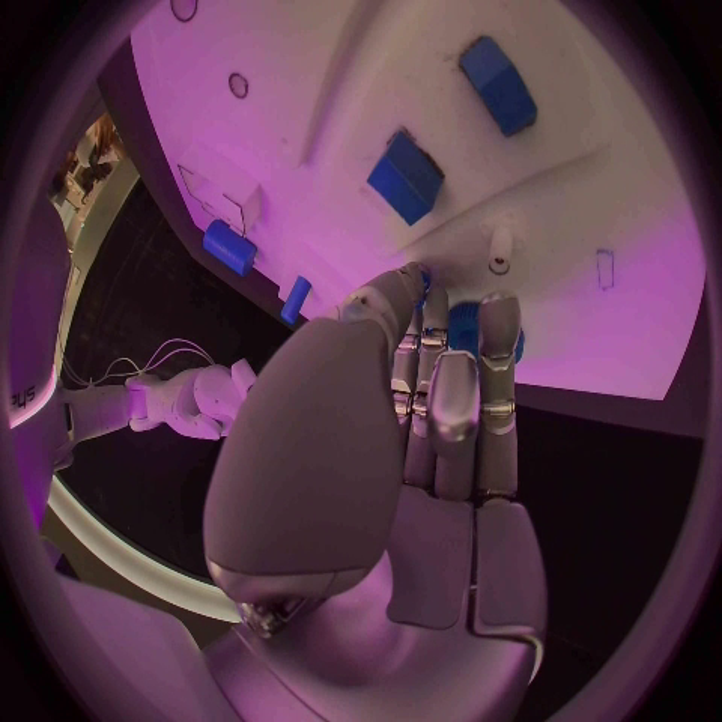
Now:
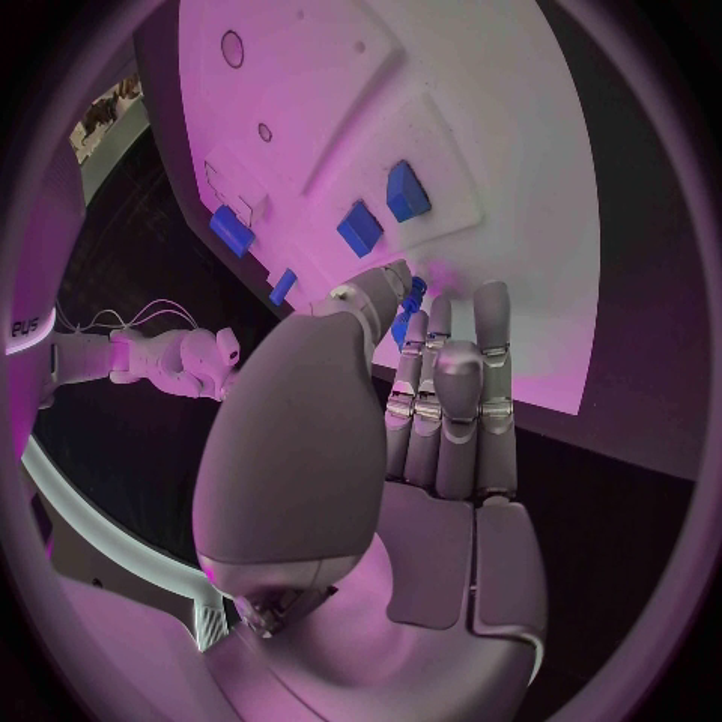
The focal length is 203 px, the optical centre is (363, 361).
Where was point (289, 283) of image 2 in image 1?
[303, 293]
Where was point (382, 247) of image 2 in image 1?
[443, 203]
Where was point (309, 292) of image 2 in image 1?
[326, 298]
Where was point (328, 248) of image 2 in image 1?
[350, 234]
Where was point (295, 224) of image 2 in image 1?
[300, 214]
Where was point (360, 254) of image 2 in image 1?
[410, 219]
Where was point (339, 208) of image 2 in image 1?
[364, 158]
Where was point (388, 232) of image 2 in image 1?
[453, 175]
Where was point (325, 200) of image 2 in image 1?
[340, 155]
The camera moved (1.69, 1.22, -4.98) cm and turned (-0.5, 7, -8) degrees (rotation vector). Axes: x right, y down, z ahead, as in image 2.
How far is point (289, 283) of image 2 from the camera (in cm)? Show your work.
In image 1: (303, 293)
Lens distortion: too large to triangulate
Estimated depth ≈ 22.5 cm
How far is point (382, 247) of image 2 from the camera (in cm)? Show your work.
In image 1: (443, 203)
Lens distortion: too large to triangulate
Estimated depth ≈ 12.3 cm
